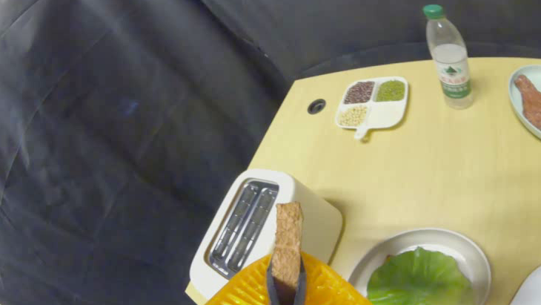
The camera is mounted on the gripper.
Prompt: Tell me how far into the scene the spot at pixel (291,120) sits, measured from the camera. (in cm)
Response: 67.9

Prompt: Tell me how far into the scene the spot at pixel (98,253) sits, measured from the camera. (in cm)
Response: 60.3

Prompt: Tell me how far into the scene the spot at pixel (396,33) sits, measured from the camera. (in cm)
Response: 51.6

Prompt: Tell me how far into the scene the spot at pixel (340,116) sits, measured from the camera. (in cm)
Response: 53.1

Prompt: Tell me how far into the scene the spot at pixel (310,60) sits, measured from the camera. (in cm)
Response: 75.0

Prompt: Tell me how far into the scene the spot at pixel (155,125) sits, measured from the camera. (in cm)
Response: 69.6

